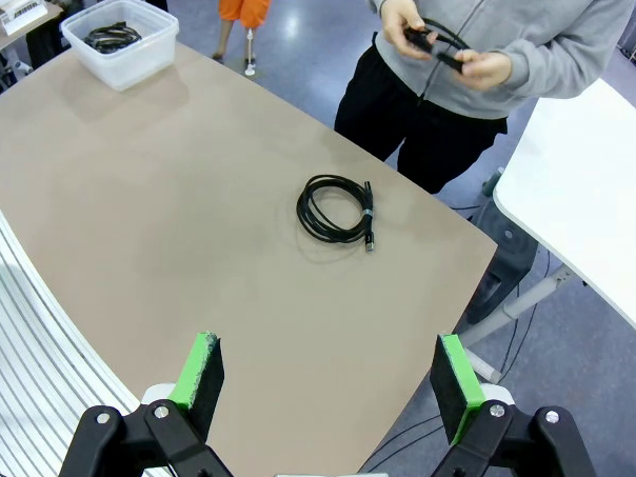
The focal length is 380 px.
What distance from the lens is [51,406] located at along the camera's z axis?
0.424m

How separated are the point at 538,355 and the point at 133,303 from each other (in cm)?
168.8

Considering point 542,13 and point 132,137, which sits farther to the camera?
point 132,137

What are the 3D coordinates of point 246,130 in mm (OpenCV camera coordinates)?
(-141, -216, 730)

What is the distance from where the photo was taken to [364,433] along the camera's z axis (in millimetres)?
477

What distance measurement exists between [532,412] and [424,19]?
5.149 feet

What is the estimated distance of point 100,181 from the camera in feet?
2.054

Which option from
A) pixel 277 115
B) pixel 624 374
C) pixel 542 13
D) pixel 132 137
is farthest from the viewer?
pixel 624 374

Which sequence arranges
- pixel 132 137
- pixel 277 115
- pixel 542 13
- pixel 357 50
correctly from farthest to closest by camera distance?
pixel 357 50
pixel 277 115
pixel 132 137
pixel 542 13

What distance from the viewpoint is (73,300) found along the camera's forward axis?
0.508 metres

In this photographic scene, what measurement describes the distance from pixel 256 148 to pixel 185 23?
2532 millimetres

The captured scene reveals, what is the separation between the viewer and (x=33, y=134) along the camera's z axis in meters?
0.666

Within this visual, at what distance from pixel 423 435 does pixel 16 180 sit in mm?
1558

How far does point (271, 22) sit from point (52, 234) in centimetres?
259.9

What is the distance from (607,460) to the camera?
1235 millimetres

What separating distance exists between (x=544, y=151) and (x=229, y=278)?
83.7cm

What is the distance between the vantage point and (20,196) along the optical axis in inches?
23.07

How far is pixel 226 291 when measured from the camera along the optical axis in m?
0.557

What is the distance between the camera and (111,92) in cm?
75.3

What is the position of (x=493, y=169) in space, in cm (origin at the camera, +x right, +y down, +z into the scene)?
(102.7, -41.1, 205.3)

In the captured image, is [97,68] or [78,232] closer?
[78,232]

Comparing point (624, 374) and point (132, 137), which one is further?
point (624, 374)

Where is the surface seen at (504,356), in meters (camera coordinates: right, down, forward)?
(0.827, 0.517, 1.491)
